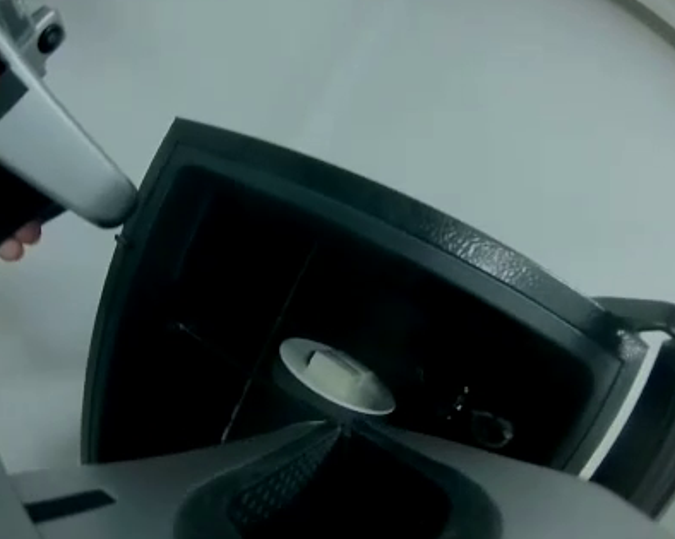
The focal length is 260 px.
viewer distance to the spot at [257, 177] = 0.156 m
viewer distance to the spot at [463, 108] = 0.617 m
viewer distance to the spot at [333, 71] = 0.689 m
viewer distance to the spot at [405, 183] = 0.624 m
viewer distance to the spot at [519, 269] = 0.119 m
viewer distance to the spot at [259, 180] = 0.156 m
